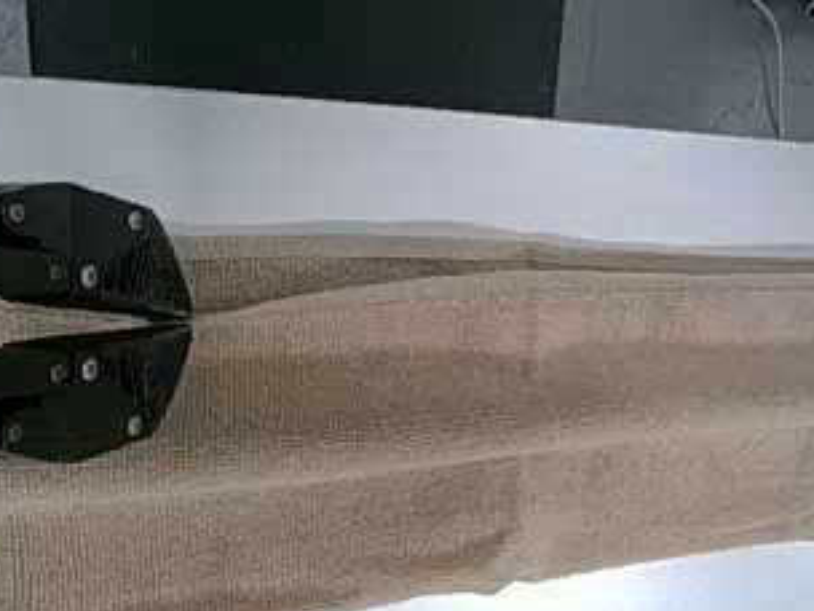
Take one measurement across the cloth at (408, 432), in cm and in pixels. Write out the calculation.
Physical size: about 15.1 cm
Opposite edges: (408, 239), (408, 596)
Size in pixels = 596 - 239 = 357 px
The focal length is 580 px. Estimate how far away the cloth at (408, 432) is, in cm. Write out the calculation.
Depth = focal length * physical size / size in pixels = 580 * 15.1 / 357 = 24.5 cm
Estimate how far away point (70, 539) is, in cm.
21.0
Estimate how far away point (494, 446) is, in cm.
24.1
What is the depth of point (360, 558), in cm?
24.1
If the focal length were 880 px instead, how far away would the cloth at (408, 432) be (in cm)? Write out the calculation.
Depth = focal length * physical size / size in pixels = 880 * 15.1 / 357 = 37.2 cm
